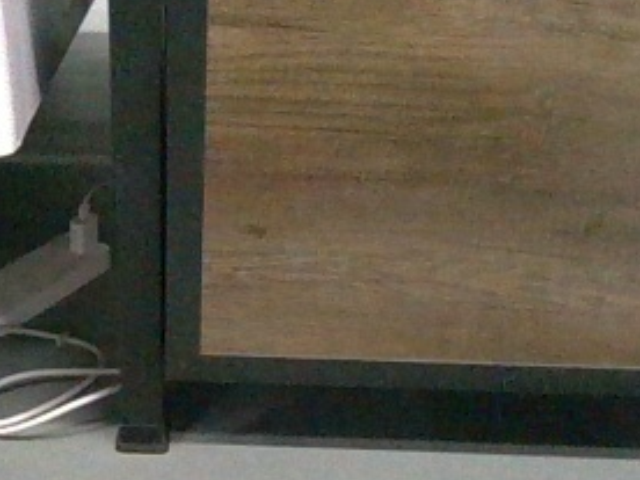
[request] Determine whether pixel (566, 284) is positioned at a distance of less than 1 meter from the camera. True or false?
[reply] true
[request] Estimate how far from the lens pixel (249, 223) is. Answer in m. Answer in a sentence.
[reply] The estimated depth of pixel (249, 223) from the camera is 0.74 meters.
[request] How far off is pixel (622, 1) from whoever took this picture in m? Answer in a sentence.
[reply] The camera is separated from pixel (622, 1) by 0.68 meters.
